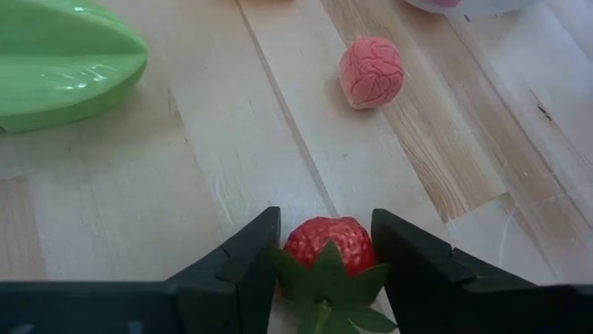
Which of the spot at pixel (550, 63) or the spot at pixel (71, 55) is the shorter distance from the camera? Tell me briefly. The spot at pixel (71, 55), it seems.
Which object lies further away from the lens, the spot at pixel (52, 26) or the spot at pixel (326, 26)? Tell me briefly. the spot at pixel (326, 26)
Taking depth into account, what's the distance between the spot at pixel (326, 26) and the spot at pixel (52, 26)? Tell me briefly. Around 4.5 inches.
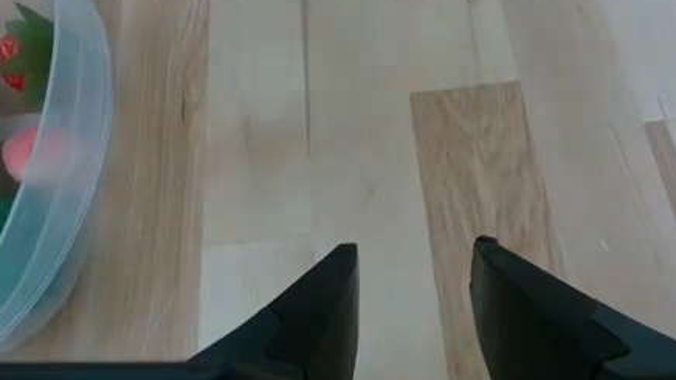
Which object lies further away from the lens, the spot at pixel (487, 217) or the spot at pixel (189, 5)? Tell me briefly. the spot at pixel (189, 5)
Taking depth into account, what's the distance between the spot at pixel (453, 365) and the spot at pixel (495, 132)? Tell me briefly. Around 3.5 inches.
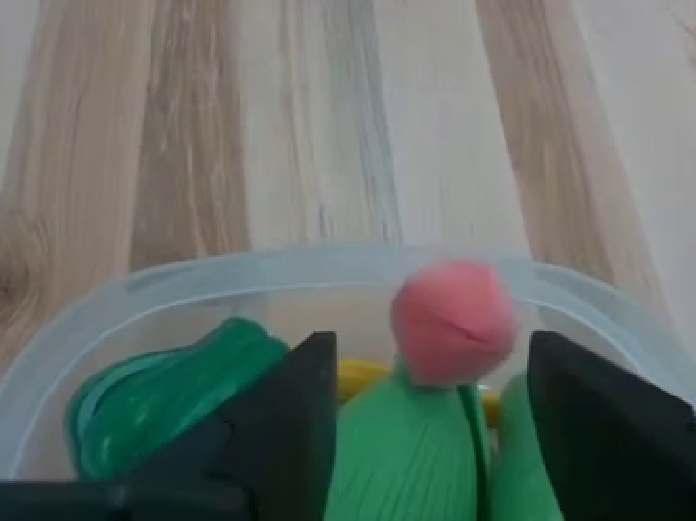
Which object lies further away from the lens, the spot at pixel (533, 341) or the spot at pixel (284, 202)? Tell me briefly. the spot at pixel (284, 202)
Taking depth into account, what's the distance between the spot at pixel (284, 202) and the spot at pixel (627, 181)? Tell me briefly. Around 5.0 inches.
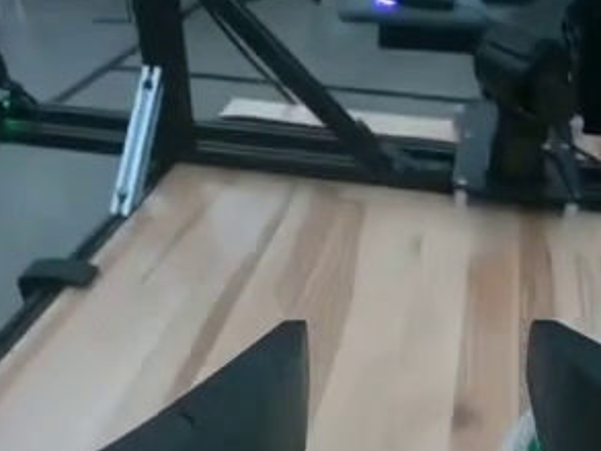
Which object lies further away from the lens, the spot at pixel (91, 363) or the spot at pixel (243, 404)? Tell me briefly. the spot at pixel (91, 363)
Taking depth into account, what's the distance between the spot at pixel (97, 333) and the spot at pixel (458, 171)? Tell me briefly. Around 14.4 inches.
